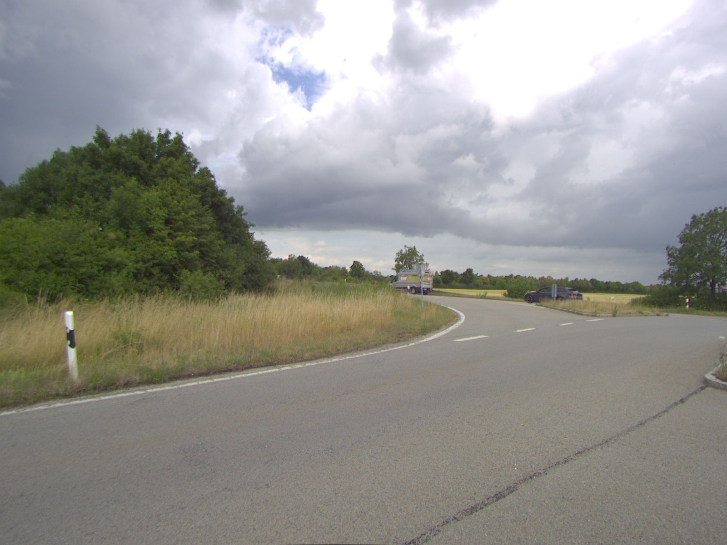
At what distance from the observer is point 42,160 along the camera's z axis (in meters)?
28.4

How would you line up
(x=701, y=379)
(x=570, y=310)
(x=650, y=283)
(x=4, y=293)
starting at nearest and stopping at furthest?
(x=701, y=379) < (x=4, y=293) < (x=570, y=310) < (x=650, y=283)

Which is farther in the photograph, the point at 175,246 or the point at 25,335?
the point at 175,246

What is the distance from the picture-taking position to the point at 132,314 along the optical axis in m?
10.3

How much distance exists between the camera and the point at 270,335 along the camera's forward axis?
11220 mm

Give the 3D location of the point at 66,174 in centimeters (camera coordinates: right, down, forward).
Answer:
(-1660, -525, 2417)

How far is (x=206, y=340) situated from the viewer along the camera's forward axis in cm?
992

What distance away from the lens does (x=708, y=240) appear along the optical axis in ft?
126

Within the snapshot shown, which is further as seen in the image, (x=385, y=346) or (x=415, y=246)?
(x=415, y=246)

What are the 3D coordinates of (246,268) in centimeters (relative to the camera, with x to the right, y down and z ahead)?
(-764, -24, 2861)

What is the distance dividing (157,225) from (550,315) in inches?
715

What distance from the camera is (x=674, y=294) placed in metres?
40.8

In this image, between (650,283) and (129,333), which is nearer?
(129,333)

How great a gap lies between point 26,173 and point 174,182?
436 inches

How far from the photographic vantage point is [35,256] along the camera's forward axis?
48.7ft

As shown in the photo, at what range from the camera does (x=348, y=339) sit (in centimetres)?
1094

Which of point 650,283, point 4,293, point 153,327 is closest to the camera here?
point 153,327

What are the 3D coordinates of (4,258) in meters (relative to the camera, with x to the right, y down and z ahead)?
(-12.50, -0.46, 14.95)

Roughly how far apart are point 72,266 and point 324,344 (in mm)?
12051

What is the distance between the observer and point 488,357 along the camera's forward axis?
8567 millimetres

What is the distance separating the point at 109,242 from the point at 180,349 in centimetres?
1413

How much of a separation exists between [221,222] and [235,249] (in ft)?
9.18

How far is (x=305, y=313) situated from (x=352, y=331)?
83.1 inches
